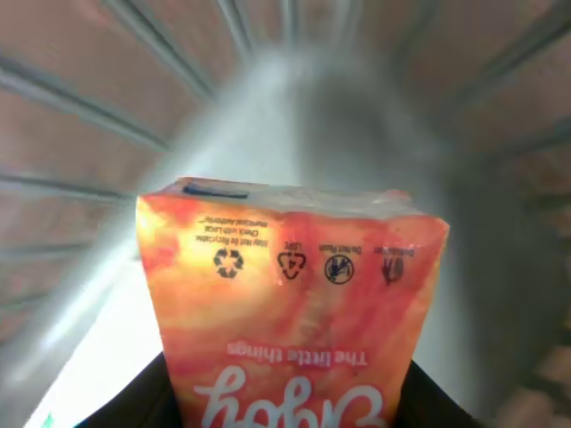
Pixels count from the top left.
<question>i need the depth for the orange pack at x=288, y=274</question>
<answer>Approx. 6.0 centimetres.</answer>
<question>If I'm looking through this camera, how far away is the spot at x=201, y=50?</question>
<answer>Approx. 17.3 centimetres.</answer>
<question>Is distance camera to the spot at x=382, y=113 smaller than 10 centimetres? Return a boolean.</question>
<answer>False</answer>
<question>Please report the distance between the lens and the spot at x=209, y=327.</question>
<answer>Approx. 6.2 centimetres.</answer>
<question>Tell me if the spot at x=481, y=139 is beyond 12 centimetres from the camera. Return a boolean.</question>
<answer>True</answer>
